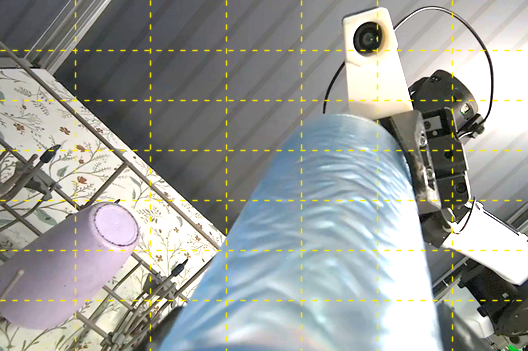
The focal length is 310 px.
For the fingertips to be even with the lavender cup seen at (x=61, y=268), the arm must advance 13.1 centimetres.
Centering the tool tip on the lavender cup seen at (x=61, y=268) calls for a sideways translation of 21.5 centimetres left.
